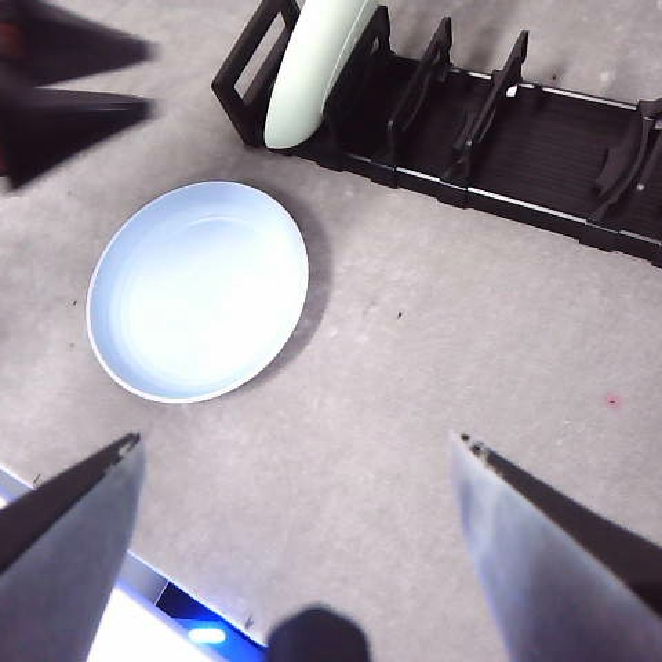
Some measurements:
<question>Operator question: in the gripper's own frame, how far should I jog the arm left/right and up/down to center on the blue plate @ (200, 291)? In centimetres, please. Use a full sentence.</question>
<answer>To center the blue plate @ (200, 291) on the tool axis, the gripper moves 9.3cm to the left and 9.2cm down.</answer>
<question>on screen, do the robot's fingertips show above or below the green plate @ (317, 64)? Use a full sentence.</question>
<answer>The robot's fingertips appear below the green plate @ (317, 64) in the image.</answer>
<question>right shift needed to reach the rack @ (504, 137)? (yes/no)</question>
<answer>yes</answer>
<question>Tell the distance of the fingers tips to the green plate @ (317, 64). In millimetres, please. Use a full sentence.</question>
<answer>From the fingertips, the distance to the green plate @ (317, 64) comes to 351mm.</answer>
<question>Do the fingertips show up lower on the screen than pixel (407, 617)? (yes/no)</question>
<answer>No.</answer>
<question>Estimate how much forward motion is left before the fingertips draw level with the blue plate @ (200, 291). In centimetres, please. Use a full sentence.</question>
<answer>Counting only the direction the gripper points, the blue plate @ (200, 291) is ahead of the jaw tips by 39.8cm.</answer>
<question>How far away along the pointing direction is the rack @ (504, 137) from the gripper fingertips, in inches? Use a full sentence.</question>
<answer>The rack @ (504, 137) lies ahead of the gripper tips, along the gripper axis, by 16.0in.</answer>
